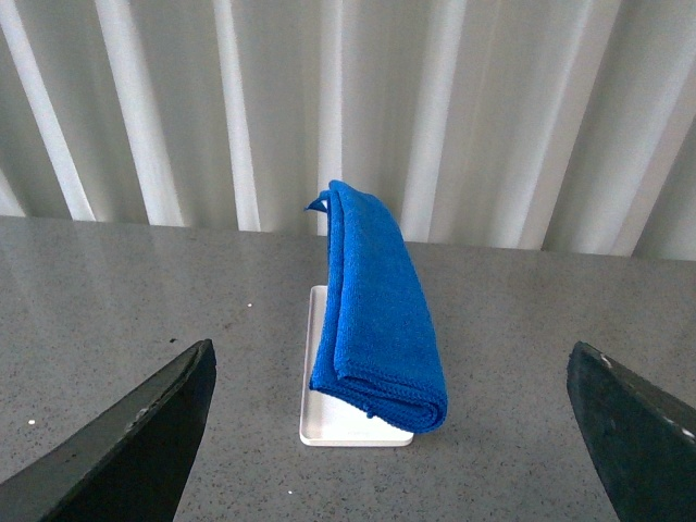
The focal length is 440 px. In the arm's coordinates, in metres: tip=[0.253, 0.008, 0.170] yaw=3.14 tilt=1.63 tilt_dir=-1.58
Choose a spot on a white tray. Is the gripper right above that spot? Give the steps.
White tray: pixel (330, 423)
Spot straight below the gripper: below the picture
Offset right in the picture ≈ -0.016 m
Offset up in the picture ≈ 0.225 m
Picture right, in the arm's axes = (cos(yaw), sin(yaw)) = (cos(3.14), sin(3.14)) = (-1.000, 0.002)
Picture up, in the arm's axes = (-sin(yaw), cos(yaw)) = (-0.002, -1.000)
Move = offset right × picture right + offset up × picture up = -0.016 × (-1.000, 0.002) + 0.225 × (-0.002, -1.000) = (0.016, -0.225) m
Goal = tip + move = (0.253, 0.008) + (0.016, -0.225) = (0.269, -0.217) m
Length of the move = √(0.016² + (-0.225)²) = 0.226 m
Lined up (within 0.02 m)? 0.226 ≥ 0.02, so no
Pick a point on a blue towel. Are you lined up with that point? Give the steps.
Blue towel: pixel (377, 358)
Spot straight below the gripper: below the picture
Offset right in the picture ≈ 0.017 m
Offset up in the picture ≈ 0.162 m
Picture right, in the arm's axes = (cos(yaw), sin(yaw)) = (cos(3.14), sin(3.14)) = (-1.000, 0.002)
Picture up, in the arm's axes = (-sin(yaw), cos(yaw)) = (-0.002, -1.000)
Move = offset right × picture right + offset up × picture up = 0.017 × (-1.000, 0.002) + 0.162 × (-0.002, -1.000) = (-0.017, -0.162) m
Goal = tip + move = (0.253, 0.008) + (-0.017, -0.162) = (0.236, -0.154) m
Length of the move = √((-0.017)² + (-0.162)²) = 0.163 m
Lined up (within 0.02 m)? 0.163 ≥ 0.02, so no
